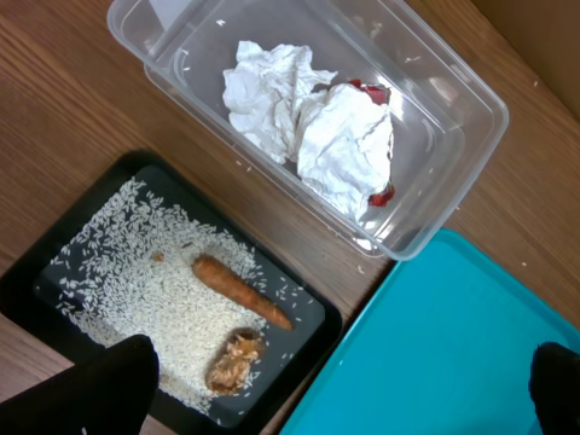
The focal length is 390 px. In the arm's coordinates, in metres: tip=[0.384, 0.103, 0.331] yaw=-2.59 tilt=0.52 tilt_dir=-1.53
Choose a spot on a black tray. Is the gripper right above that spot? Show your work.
Black tray: pixel (25, 289)
Where the gripper would land: (259, 248)
Gap right in the picture ≈ -0.213 m
Gap up in the picture ≈ -0.037 m
Picture right, in the arm's axes = (cos(yaw), sin(yaw)) = (cos(-2.59), sin(-2.59)) = (-0.852, -0.524)
Picture up, in the arm's axes = (-sin(yaw), cos(yaw)) = (0.524, -0.852)
Move = gap right × picture right + gap up × picture up = -0.213 × (-0.852, -0.524) + (-0.037) × (0.524, -0.852) = (0.162, 0.143) m
New position = tip + move = (0.384, 0.103) + (0.162, 0.143) = (0.546, 0.246) m
Distance to move = √(0.162² + 0.143²) = 0.216 m
Lined up (within 0.02 m)? 0.216 ≥ 0.02, so no
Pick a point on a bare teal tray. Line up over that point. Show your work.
Bare teal tray: pixel (423, 375)
Where the gripper would land: (259, 248)
Gap right in the picture ≈ 0.193 m
Gap up in the picture ≈ -0.154 m
Picture right, in the arm's axes = (cos(yaw), sin(yaw)) = (cos(-2.59), sin(-2.59)) = (-0.852, -0.524)
Picture up, in the arm's axes = (-sin(yaw), cos(yaw)) = (0.524, -0.852)
Move = gap right × picture right + gap up × picture up = 0.193 × (-0.852, -0.524) + (-0.154) × (0.524, -0.852) = (-0.245, 0.030) m
New position = tip + move = (0.384, 0.103) + (-0.245, 0.030) = (0.139, 0.133) m
Distance to move = √((-0.245)² + 0.030²) = 0.247 m
Lined up before moving (within 0.02 m)? 0.247 ≥ 0.02, so no
